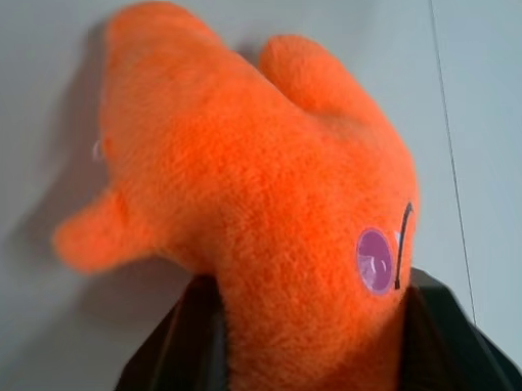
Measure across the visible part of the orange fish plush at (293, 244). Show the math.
Real size ≈ 6.3 cm
Edge pixels: (101, 195), (410, 274)
Size in pixels = √((410 - 101)² + (274 - 195)²) = 319 px
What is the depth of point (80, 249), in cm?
8.4
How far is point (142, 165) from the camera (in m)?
0.077
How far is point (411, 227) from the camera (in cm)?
8.7
